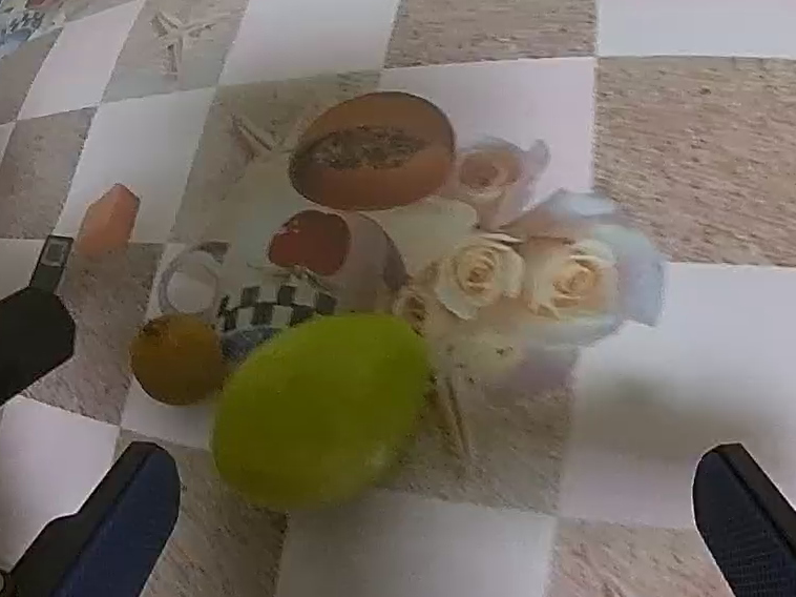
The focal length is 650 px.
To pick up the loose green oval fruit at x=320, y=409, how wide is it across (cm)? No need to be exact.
5cm
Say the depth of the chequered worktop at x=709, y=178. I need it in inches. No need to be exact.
6in
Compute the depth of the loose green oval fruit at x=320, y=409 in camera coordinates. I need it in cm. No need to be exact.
13cm
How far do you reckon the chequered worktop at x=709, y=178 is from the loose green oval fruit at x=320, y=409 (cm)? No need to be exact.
11cm
